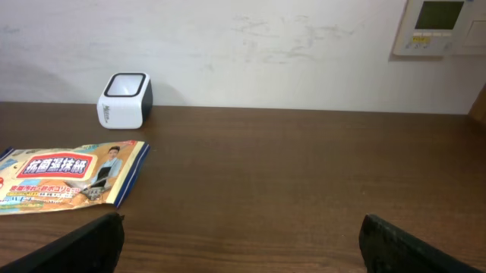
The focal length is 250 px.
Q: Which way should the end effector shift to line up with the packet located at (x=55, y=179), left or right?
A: Left.
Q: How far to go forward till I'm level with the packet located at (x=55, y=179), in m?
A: 0.199 m.
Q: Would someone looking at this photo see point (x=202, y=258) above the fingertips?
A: No.
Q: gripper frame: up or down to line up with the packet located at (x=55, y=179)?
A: Down.
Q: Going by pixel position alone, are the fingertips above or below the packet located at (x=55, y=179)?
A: Below.
